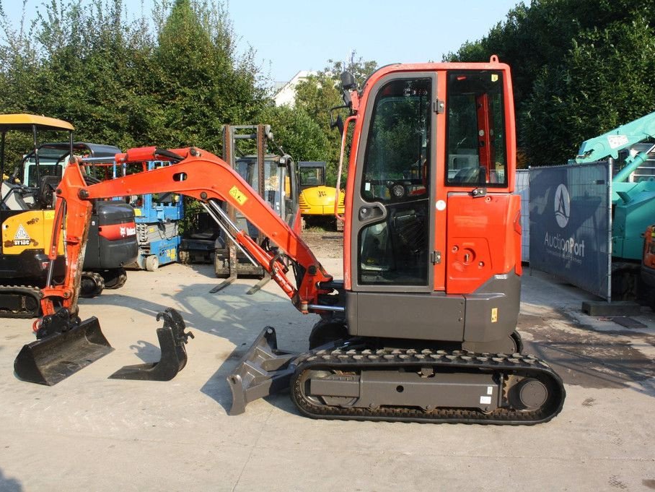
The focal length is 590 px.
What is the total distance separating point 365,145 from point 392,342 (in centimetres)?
174

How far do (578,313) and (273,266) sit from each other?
17.3ft

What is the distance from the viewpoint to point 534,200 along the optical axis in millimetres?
12052

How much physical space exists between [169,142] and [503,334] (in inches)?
501

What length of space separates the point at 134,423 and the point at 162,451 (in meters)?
0.63

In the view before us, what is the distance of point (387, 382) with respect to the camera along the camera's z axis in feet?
16.0

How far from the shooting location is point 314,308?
5.92 metres

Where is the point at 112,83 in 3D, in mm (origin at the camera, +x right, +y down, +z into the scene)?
(-5806, -4391, 16013)

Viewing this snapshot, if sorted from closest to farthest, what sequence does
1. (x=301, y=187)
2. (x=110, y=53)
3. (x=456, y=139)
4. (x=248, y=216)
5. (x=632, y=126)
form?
(x=456, y=139) < (x=248, y=216) < (x=632, y=126) < (x=110, y=53) < (x=301, y=187)

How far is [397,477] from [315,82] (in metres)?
30.8

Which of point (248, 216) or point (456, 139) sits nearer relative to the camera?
point (456, 139)

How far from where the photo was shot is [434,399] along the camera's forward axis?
4863 millimetres

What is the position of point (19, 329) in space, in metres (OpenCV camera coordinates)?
(-4.15, 1.13, 7.95)

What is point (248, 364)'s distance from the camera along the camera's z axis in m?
5.40

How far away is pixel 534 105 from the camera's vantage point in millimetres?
18383

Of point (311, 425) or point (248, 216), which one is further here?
point (248, 216)

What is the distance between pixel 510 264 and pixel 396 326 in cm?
105

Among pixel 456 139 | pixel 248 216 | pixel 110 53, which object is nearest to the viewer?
pixel 456 139

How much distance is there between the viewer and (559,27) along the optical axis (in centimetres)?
2190

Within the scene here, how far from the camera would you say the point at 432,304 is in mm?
4761

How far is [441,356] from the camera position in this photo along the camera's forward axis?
15.9 feet

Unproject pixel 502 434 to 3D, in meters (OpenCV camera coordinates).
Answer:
(1.40, 1.51, 4.78)

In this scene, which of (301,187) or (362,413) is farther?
(301,187)
